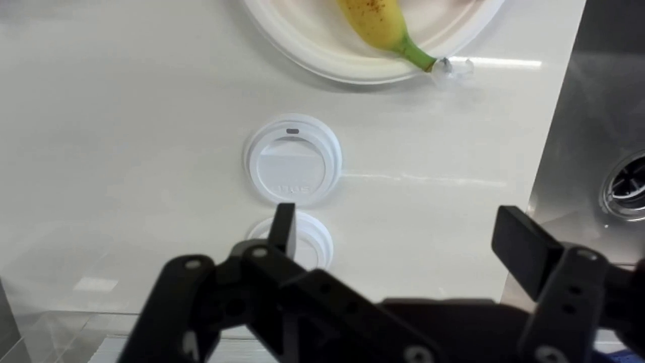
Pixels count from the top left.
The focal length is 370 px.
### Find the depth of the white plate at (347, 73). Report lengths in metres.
0.305 m

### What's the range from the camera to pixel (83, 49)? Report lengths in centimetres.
30.9 cm

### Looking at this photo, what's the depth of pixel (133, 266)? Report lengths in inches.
15.4 in

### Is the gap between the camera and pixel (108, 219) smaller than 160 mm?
No

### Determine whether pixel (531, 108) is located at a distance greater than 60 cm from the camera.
No

